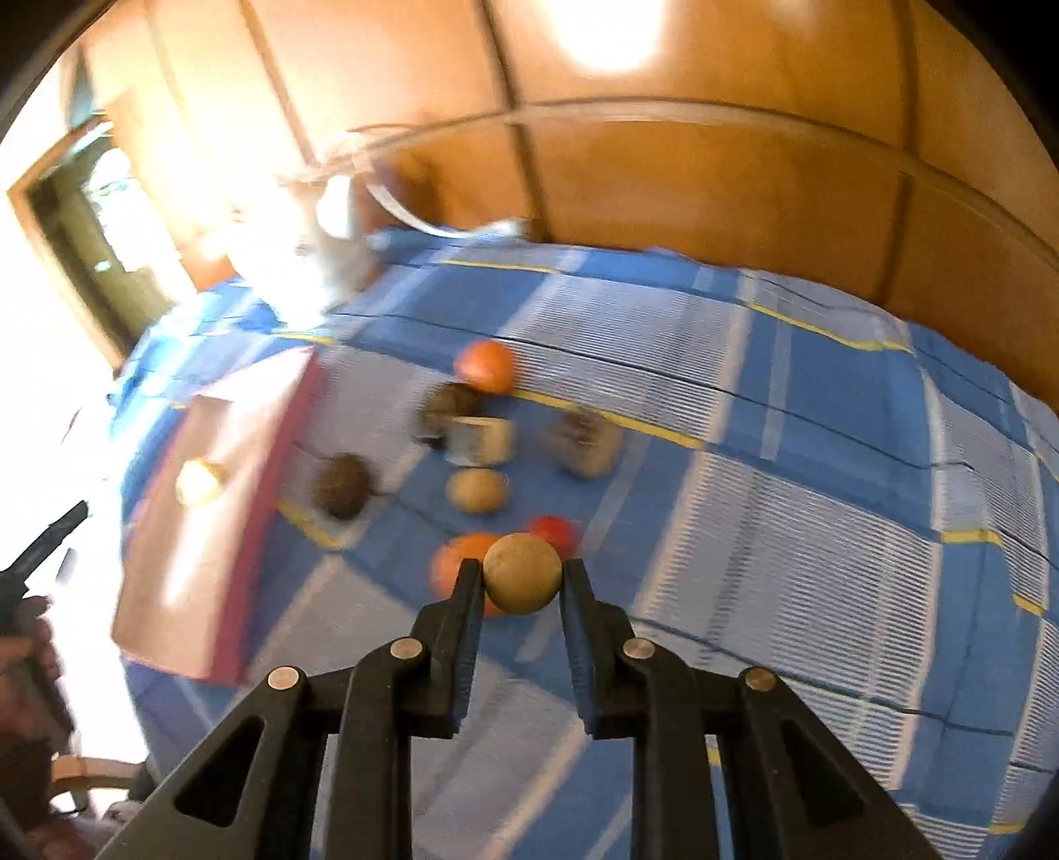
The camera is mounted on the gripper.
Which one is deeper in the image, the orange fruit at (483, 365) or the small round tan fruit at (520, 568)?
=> orange fruit
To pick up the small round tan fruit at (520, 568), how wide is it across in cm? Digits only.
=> 2.1
